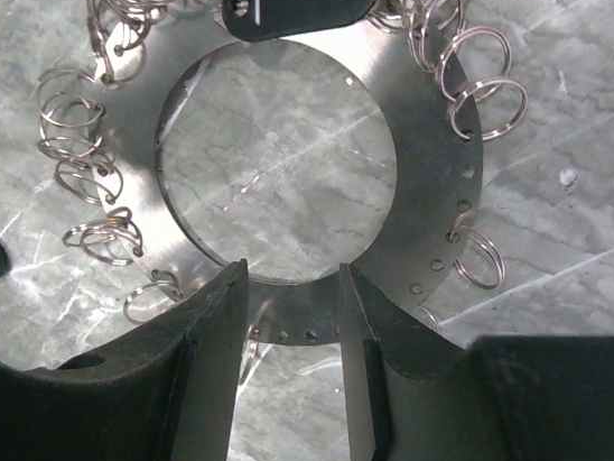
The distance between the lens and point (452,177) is 0.157 m.
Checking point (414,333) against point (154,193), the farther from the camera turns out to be point (154,193).
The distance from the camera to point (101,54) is 0.171 m.
